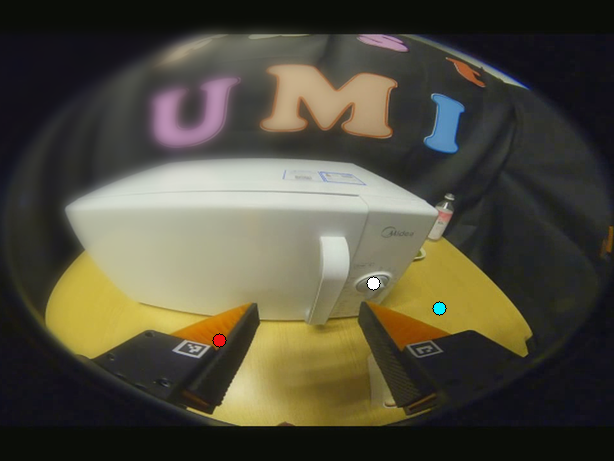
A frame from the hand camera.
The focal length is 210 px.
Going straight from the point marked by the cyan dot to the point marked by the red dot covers 0.390 meters.
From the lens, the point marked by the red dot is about 0.090 meters away.
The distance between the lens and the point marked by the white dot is 0.207 meters.
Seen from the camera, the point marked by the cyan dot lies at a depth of 0.308 meters.
